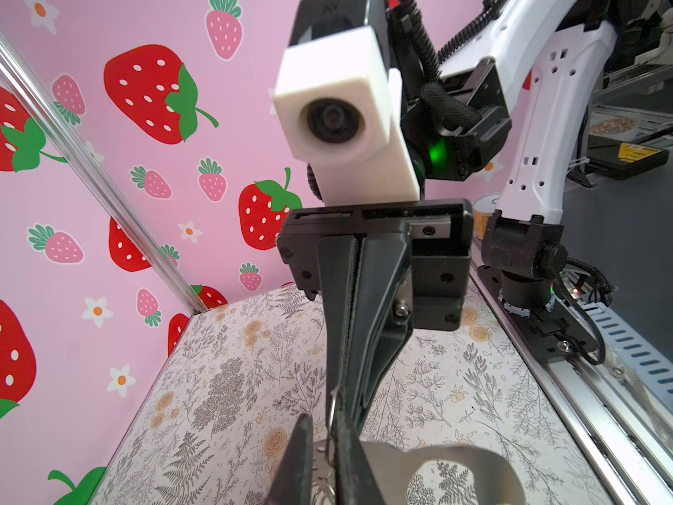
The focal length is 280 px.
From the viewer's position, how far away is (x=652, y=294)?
400mm

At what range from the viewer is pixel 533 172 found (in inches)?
14.24

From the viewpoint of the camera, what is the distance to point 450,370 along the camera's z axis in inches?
16.21

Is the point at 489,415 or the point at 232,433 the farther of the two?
the point at 232,433

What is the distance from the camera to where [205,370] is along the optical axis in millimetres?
594

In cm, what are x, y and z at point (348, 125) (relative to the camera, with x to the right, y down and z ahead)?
(0.4, -4.2, 10.2)

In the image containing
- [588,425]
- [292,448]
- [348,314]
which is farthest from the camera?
[588,425]

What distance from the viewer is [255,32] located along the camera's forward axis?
531 millimetres

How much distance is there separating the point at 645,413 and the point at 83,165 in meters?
1.019

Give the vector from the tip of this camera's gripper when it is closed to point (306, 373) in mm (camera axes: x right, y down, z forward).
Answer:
(-50, 148, 405)

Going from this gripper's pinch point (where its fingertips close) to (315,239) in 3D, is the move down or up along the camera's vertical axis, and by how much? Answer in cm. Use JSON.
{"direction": "up", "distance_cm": 6.1}

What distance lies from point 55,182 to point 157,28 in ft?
1.198

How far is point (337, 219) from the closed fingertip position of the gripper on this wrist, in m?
0.094

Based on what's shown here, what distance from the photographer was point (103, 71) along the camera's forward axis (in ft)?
1.840

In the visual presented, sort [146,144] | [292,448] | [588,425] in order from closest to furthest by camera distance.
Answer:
1. [292,448]
2. [588,425]
3. [146,144]

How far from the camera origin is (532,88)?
358mm

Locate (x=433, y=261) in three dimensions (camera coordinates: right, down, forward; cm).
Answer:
(5.2, 0.5, 15.4)

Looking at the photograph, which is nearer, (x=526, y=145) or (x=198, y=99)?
(x=526, y=145)

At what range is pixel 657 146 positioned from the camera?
2.087 feet

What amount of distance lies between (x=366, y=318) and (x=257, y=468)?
0.405 meters

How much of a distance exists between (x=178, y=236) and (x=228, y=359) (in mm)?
352

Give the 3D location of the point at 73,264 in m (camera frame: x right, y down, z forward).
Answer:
(-0.547, 0.024, 0.563)

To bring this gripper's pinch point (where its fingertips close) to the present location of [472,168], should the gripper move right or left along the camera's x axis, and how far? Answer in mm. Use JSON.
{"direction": "right", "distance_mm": 111}

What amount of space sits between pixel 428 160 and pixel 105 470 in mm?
727

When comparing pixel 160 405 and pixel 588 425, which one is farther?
pixel 160 405

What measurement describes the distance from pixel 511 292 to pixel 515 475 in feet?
0.726

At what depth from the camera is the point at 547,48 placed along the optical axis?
34.2cm
